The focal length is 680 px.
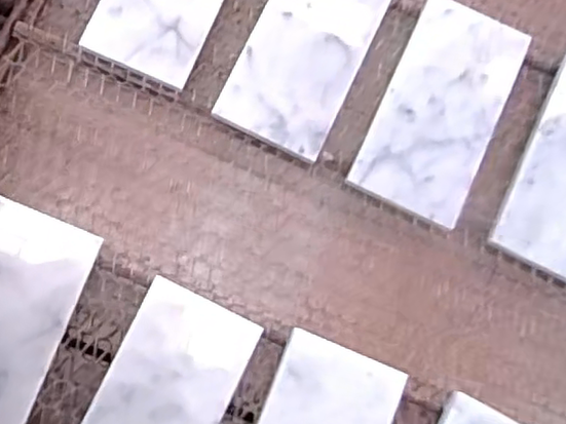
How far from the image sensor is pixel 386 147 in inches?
19.11

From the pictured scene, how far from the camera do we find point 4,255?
425 millimetres

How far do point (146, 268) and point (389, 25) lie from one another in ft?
0.85

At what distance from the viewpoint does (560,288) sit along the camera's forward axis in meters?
0.53

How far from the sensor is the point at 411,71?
501 mm

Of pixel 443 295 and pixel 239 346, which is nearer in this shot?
pixel 239 346

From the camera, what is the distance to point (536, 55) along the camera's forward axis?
54.4 cm

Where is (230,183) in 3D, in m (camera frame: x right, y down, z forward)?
(-0.038, -0.021, 0.478)

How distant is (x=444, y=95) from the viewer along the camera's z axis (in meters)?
0.50

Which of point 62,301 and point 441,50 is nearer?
point 62,301

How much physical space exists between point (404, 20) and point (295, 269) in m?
0.21

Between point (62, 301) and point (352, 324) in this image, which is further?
point (352, 324)

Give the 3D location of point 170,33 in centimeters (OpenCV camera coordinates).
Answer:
(-8.0, -12.7, 47.0)

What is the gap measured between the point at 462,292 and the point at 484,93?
14.3cm

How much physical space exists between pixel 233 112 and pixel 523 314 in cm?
25.2

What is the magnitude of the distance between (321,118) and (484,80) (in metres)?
0.12

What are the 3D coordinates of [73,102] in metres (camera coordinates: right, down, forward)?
(-0.152, -0.080, 0.473)

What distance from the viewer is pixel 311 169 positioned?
1.644 feet

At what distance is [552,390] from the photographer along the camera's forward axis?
19.99 inches

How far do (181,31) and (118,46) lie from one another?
0.150 ft

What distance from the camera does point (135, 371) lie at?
433 mm
